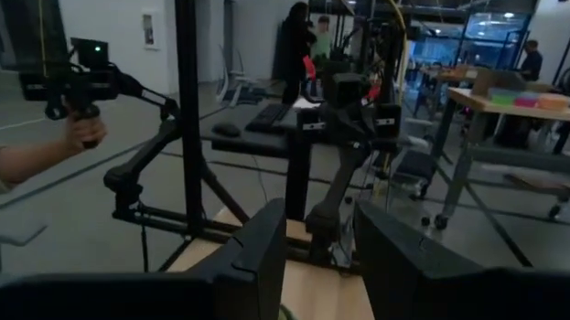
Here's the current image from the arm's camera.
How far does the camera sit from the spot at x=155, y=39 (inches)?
160.9 inches

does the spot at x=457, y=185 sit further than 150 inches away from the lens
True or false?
False

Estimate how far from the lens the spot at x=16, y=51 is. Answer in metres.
3.916 metres

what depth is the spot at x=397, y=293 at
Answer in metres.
0.068 metres

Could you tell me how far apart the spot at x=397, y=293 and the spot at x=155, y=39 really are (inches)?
185.8 inches

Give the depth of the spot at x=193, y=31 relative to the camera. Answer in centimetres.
60.6 centimetres

